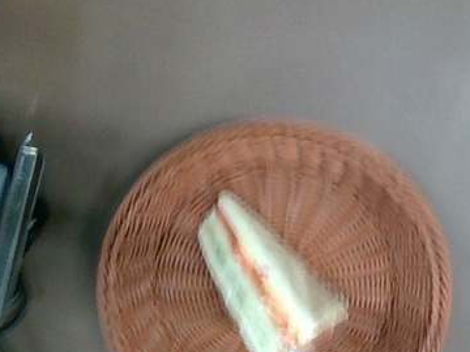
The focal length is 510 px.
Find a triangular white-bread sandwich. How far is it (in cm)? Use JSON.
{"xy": [280, 307], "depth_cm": 36.4}
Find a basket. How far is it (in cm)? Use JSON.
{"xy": [332, 193], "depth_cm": 43.8}
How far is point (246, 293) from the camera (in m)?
0.38
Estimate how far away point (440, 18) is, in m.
0.42
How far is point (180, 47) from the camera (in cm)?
43.1
